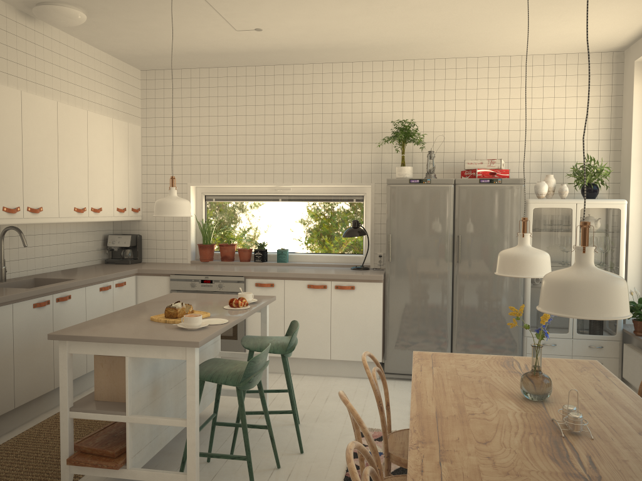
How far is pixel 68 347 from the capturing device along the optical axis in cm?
279

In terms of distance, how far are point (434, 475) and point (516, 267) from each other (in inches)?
39.1

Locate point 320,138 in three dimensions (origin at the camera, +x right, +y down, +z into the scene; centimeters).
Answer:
(0, -95, 539)

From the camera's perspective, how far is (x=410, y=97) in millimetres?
5218

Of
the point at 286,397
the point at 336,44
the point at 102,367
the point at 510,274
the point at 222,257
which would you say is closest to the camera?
the point at 510,274

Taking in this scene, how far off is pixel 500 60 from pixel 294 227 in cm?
251

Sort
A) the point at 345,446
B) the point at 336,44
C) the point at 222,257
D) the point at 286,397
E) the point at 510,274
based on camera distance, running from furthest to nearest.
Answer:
the point at 222,257 → the point at 336,44 → the point at 286,397 → the point at 345,446 → the point at 510,274

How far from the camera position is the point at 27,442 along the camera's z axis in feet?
11.5

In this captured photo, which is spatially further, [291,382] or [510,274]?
[291,382]

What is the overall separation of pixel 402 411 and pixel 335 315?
1.07 m

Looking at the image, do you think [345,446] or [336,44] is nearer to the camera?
[345,446]

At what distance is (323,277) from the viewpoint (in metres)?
4.84

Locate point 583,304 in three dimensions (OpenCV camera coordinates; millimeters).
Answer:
(648, 167, 1373)

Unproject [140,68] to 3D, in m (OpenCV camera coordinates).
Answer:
(-1.82, -1.69, 5.60)

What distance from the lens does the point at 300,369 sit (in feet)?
16.4

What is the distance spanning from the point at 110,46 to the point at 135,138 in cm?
100

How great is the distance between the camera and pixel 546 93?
197 inches

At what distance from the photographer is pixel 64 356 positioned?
2782 mm

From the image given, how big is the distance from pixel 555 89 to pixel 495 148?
724 millimetres

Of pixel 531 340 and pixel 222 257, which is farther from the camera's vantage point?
pixel 222 257

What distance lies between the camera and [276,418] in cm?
397

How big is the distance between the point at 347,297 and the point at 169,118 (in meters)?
2.61

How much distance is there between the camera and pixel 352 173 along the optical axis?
5.34 metres
